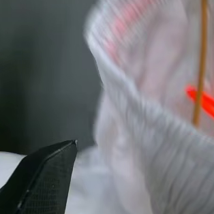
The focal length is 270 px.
the point at (184, 141) camera depth (cm) = 7.4
sensor-to-point at (4, 187) distance (cm) = 7.2
distance between the point at (57, 174) and the point at (28, 167) (cm) = 1.2
distance from camera to the point at (57, 174) (cm) = 8.6
distance from the point at (199, 185) to the point at (202, 155) (cm) = 1.1
the point at (202, 155) distance to camera (cm) = 7.4
distance from camera to the point at (48, 180) (cm) = 7.8
